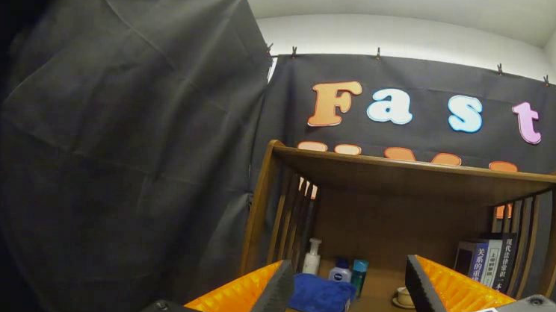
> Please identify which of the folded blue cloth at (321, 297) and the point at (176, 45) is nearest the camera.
the folded blue cloth at (321, 297)
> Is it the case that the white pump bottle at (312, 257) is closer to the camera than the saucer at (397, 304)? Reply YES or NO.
NO
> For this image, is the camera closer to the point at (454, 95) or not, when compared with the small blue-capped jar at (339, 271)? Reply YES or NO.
NO
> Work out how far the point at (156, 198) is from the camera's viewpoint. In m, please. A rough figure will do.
0.80 meters
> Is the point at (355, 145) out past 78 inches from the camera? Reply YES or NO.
NO
